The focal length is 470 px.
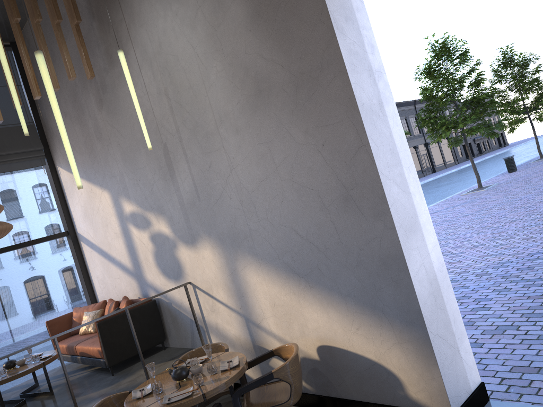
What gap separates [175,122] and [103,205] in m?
2.48

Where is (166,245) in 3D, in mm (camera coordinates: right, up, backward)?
(-1311, -518, -5856)

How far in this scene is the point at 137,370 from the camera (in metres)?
5.72

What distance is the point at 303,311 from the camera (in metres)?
4.32

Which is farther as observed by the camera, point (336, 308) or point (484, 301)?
point (484, 301)

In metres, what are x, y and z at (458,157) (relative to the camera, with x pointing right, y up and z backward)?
(21.54, 5.27, -54.03)

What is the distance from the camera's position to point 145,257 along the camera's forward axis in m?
6.34

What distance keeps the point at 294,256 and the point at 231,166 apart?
3.57 feet

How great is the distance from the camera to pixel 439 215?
15.6 m

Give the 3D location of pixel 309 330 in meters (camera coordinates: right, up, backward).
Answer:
(0.35, -1.17, -4.31)

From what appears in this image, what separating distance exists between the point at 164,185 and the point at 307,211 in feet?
7.39

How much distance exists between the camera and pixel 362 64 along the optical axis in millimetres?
3555

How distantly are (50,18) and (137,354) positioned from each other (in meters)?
4.29

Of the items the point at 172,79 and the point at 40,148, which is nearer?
the point at 172,79

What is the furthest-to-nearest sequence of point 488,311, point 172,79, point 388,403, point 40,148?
1. point 40,148
2. point 488,311
3. point 172,79
4. point 388,403

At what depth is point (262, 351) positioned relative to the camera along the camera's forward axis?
4908 millimetres

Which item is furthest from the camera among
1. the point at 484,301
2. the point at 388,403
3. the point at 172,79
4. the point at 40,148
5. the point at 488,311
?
the point at 40,148

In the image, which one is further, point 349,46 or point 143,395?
point 143,395

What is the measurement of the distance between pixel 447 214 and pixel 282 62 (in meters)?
12.9

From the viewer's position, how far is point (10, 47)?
7.93 metres

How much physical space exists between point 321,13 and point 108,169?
4158 mm

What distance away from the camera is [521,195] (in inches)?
568

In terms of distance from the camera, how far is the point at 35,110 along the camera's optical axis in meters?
7.95
